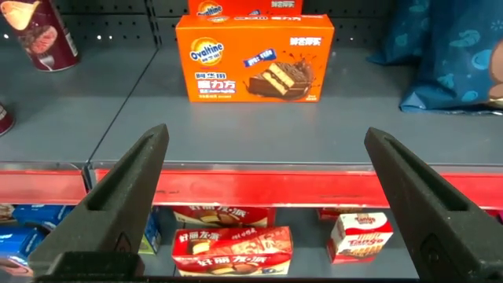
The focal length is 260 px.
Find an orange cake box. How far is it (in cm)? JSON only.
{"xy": [254, 57], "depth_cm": 31.7}
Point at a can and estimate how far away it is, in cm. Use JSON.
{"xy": [32, 16], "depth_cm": 36.2}
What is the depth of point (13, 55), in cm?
44.0
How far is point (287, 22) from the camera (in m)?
0.307
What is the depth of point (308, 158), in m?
0.270
